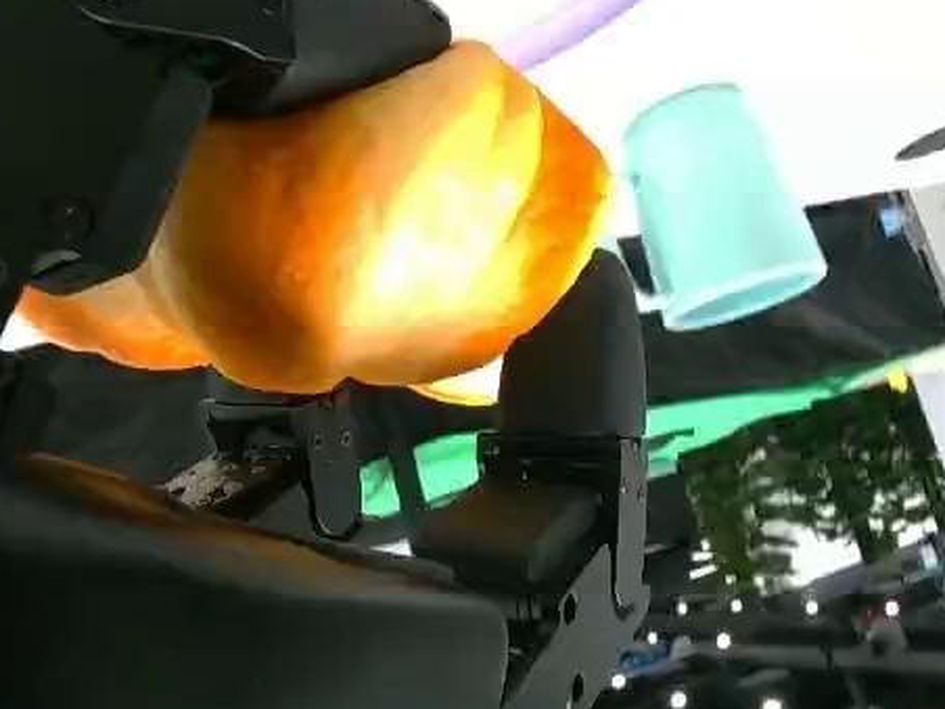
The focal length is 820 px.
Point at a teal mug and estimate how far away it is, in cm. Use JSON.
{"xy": [716, 206], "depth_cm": 35.7}
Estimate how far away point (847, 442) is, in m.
4.05
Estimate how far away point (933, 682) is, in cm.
410.9
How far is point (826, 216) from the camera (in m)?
0.99
